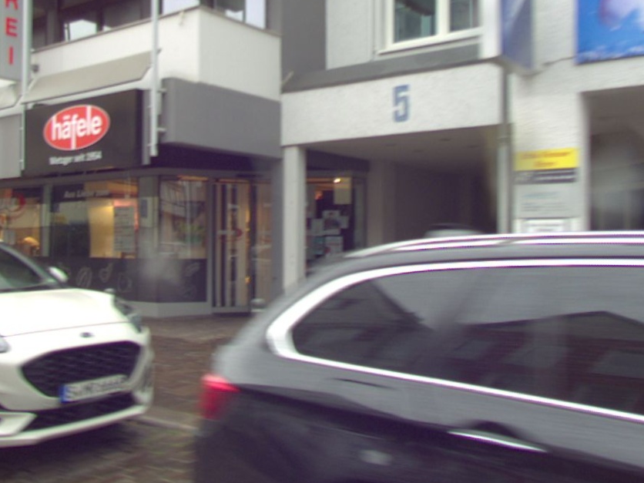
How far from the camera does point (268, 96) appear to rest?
11759 millimetres

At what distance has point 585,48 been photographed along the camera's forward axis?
316 inches

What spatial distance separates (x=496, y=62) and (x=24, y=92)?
23.1 feet

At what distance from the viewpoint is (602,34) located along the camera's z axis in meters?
7.93

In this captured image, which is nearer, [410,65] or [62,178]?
[410,65]

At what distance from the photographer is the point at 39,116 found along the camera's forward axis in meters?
11.1

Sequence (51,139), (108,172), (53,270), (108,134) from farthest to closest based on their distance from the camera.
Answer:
(108,172) > (51,139) > (108,134) > (53,270)

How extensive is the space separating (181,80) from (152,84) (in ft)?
1.33

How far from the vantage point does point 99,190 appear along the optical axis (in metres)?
14.2

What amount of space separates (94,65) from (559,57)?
6.31m

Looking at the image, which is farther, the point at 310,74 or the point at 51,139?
the point at 310,74

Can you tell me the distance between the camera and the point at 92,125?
10448 millimetres

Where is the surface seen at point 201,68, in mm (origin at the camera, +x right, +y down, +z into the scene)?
(-1686, -2329, 10516)

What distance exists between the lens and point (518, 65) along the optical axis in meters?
9.96

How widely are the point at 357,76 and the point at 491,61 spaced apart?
6.50 ft

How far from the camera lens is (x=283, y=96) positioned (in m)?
12.0

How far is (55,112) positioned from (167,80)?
2074 mm

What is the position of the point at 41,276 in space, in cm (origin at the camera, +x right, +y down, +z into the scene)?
(-223, 28, 591)

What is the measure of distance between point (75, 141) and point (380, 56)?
14.9 ft

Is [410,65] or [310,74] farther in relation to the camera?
[310,74]

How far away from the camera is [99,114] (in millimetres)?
10410

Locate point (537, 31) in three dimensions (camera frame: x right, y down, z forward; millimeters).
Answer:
(2222, -2134, 8313)

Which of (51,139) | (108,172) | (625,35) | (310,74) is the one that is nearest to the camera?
(625,35)
